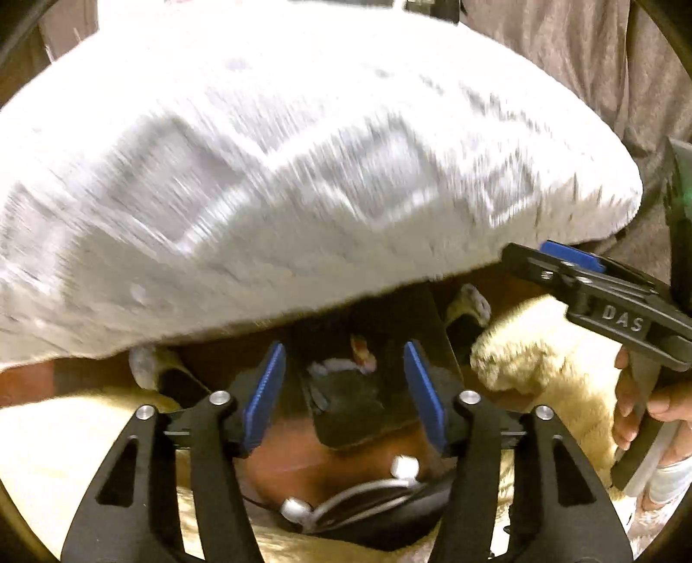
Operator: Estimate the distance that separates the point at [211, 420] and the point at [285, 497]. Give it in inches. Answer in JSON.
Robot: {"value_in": 19.4}
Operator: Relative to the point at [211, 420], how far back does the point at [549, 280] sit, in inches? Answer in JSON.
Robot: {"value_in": 2.1}
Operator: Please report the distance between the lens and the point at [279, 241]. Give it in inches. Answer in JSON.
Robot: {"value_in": 5.0}
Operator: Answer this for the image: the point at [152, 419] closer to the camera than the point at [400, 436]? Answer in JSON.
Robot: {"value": true}
